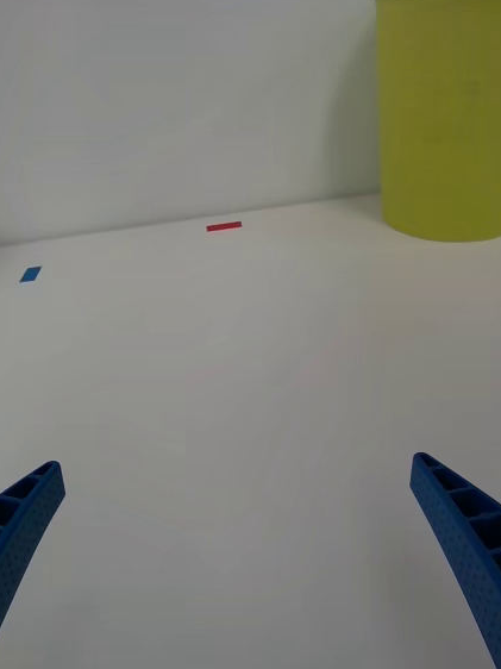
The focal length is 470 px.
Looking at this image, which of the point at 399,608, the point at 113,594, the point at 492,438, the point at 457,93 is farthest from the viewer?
the point at 457,93

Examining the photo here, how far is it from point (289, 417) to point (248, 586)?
0.124 meters

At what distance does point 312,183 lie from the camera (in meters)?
0.641

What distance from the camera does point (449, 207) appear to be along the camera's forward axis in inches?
19.51

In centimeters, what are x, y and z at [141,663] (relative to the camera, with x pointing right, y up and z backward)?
(-5.0, -14.9, -20.8)

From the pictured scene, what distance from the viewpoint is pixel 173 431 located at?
33.6cm

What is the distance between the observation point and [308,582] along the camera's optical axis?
23.2 cm

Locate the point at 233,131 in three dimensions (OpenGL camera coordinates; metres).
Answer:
(-0.021, 0.257, -0.592)

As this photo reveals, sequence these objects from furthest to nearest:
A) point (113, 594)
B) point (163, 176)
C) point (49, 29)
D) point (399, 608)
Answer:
point (163, 176) → point (49, 29) → point (113, 594) → point (399, 608)

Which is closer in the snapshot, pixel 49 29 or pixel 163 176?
pixel 49 29

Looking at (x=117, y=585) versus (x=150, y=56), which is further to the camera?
(x=150, y=56)

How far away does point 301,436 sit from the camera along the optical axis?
31.7 centimetres

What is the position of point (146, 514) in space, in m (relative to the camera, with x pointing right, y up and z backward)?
(-0.062, -0.108, -0.278)

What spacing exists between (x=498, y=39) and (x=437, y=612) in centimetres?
42.8

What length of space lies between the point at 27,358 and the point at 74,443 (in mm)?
138

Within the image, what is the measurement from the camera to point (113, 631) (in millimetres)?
222

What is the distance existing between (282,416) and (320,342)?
0.299ft

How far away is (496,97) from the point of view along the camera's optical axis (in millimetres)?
419

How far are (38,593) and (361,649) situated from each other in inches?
6.55

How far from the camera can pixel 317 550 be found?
0.247m

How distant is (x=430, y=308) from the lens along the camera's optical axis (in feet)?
1.380

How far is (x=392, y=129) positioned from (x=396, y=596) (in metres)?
0.443

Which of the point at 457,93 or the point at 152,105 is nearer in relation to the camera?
the point at 457,93
